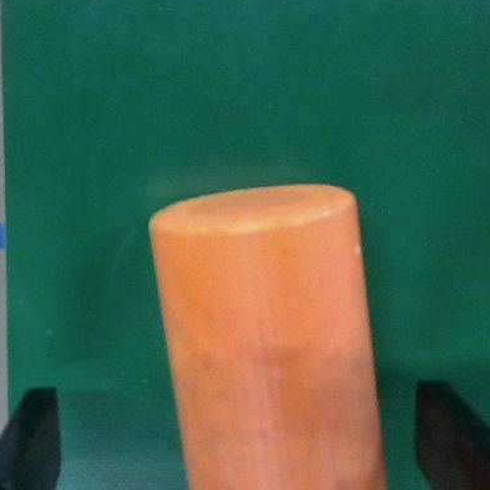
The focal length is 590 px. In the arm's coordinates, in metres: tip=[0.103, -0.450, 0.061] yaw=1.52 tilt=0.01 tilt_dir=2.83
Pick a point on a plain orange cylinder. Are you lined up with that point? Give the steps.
Plain orange cylinder: pixel (270, 324)
Going straight down, the gripper lands at: (233, 398)
Offset right in the image: about 0.005 m
Offset up in the image: about 0.031 m
Image right, in the arm's axes = (cos(yaw), sin(yaw)) = (cos(1.52), sin(1.52)) = (0.051, 0.999)
Image up, in the arm's axes = (-sin(yaw), cos(yaw)) = (-0.999, 0.051)
Move = offset right * image right + offset up * image up = 0.005 * (0.051, 0.999) + 0.031 * (-0.999, 0.051) = (-0.031, 0.007) m
Target = tip + move = (0.103, -0.450) + (-0.031, 0.007) = (0.072, -0.443) m
Length of the move = sqrt((-0.031)^2 + 0.007^2) = 0.032 m
Lined up (within 0.02 m)? 0.032 >= 0.02, so no
